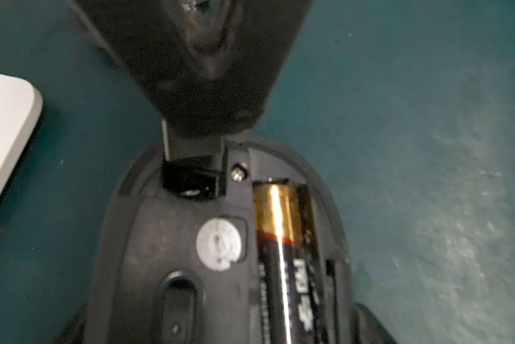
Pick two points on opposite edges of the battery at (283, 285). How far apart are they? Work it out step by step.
True size ≈ 1.2 cm
Edges: (260, 289), (317, 281)
Apparent size = √((317 - 260)² + (289 - 281)²) = 58 px
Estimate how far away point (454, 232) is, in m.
0.103
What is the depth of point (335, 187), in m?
0.113
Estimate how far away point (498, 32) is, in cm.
12.5
